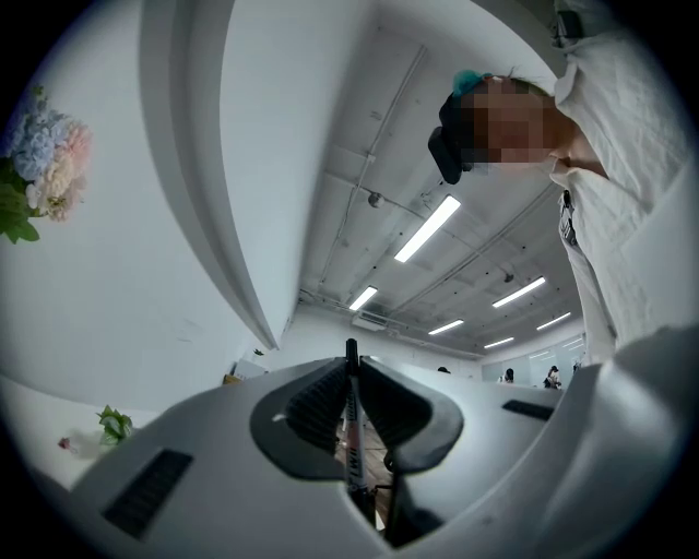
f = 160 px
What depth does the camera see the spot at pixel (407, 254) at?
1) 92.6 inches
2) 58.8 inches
1
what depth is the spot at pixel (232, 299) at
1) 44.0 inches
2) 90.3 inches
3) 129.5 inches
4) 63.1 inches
1
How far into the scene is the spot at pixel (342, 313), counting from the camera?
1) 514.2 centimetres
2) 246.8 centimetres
1
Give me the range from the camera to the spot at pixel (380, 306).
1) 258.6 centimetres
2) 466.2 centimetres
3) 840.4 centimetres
2
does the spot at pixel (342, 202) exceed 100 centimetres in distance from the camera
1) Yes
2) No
1
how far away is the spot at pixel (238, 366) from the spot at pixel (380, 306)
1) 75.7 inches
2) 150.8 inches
2
